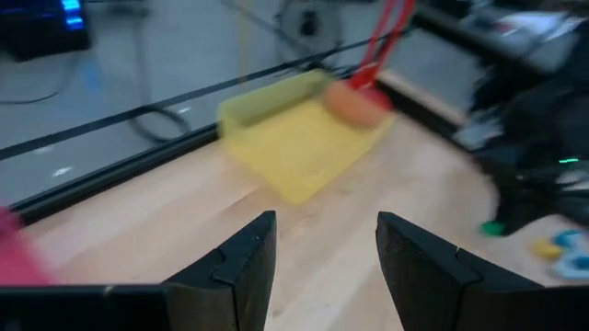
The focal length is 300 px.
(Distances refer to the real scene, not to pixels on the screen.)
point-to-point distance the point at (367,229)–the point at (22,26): 2.29 meters
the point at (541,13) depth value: 0.90 meters
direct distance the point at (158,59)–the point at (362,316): 2.29 meters
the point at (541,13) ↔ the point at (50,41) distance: 2.49 meters
